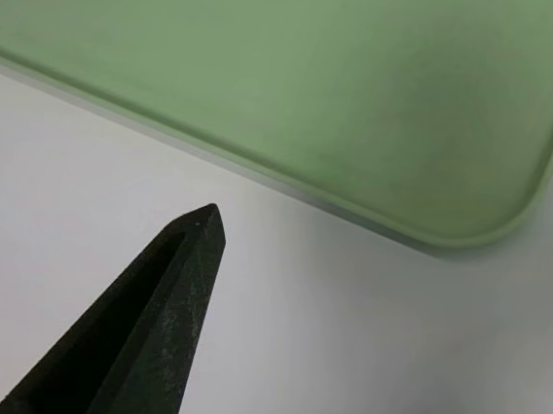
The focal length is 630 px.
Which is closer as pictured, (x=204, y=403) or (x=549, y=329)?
(x=549, y=329)

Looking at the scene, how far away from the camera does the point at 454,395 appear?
223 mm

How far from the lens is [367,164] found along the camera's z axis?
0.828ft

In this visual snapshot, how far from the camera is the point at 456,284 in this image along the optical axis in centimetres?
23.1

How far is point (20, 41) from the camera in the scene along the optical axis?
329mm

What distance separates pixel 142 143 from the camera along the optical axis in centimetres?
29.6

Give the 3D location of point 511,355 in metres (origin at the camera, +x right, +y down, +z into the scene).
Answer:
(0.086, 0.054, 0.217)

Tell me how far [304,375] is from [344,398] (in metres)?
0.018

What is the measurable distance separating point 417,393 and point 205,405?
0.283ft

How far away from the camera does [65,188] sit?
30.5 cm

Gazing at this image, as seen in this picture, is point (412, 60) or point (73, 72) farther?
point (73, 72)

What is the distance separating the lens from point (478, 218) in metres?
0.231

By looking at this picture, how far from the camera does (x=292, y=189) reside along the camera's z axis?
0.865 feet

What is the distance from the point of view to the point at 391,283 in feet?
0.789

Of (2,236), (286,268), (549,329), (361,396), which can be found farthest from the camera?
(2,236)

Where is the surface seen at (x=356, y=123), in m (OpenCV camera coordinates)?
(0.033, -0.034, 0.258)

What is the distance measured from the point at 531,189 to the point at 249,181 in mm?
115

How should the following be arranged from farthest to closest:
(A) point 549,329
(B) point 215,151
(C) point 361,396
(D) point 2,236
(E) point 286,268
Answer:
(D) point 2,236
(B) point 215,151
(E) point 286,268
(C) point 361,396
(A) point 549,329

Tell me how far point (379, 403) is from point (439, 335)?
0.035 m

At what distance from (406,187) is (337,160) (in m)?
0.031

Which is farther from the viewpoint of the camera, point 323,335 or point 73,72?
point 73,72

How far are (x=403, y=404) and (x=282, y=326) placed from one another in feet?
0.188

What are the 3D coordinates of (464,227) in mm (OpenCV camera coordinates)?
(72, 8, 232)
